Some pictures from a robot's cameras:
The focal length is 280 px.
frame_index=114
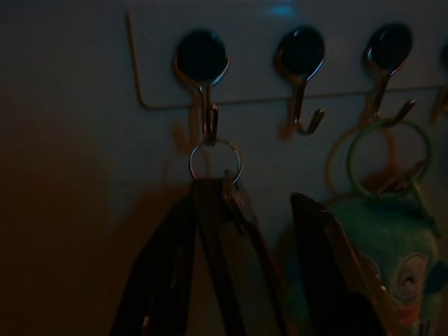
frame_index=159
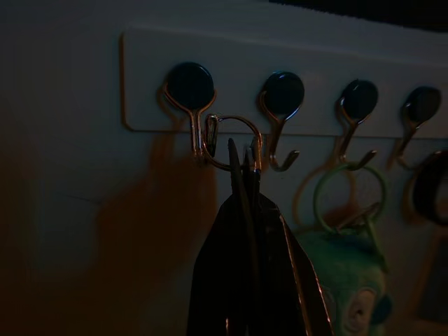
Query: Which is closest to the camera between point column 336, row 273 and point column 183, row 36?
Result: Point column 183, row 36
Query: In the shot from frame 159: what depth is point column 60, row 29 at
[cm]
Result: 9.6 centimetres
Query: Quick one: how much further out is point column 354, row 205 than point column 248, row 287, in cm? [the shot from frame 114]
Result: 6.5 centimetres
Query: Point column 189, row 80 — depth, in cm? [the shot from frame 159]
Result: 11.0 centimetres
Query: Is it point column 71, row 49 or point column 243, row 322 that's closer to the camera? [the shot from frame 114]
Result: Point column 243, row 322
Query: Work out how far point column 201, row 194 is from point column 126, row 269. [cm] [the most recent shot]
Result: 5.2 centimetres
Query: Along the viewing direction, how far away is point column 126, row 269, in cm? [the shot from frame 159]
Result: 13.6 centimetres
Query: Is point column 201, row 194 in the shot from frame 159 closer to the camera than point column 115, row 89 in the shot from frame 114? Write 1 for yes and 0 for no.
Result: 0
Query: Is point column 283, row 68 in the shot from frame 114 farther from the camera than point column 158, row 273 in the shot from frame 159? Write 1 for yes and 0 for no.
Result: 0
